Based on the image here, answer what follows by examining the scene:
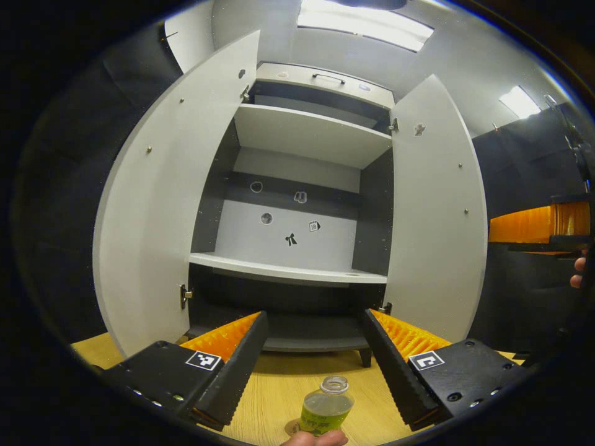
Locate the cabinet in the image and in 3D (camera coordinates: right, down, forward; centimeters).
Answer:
(299, 136), at (0.0, -30.2, 56.8)

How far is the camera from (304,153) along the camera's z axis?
675 millimetres

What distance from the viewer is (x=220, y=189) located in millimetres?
571

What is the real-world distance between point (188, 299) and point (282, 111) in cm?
55.9

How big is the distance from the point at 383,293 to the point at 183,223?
48.6cm

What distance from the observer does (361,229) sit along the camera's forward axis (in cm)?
67.5

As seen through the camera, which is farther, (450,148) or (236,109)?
(236,109)

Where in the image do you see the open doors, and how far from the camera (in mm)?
(163,204), 233 mm

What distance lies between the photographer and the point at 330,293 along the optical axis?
674mm

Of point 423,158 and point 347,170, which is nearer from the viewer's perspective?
point 423,158

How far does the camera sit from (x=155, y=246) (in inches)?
8.77

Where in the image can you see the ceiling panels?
(364, 25)

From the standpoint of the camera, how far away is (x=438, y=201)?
1.034 ft

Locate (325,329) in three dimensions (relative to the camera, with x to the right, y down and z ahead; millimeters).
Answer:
(71, 352, 507)

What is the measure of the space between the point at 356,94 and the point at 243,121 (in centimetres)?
36.6

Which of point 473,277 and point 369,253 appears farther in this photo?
point 369,253

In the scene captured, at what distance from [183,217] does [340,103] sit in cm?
60.2

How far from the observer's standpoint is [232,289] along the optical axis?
0.625 metres

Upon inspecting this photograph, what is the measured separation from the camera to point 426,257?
1.075 ft

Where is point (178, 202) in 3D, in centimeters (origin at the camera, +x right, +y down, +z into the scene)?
(-19.4, -3.7, 28.1)
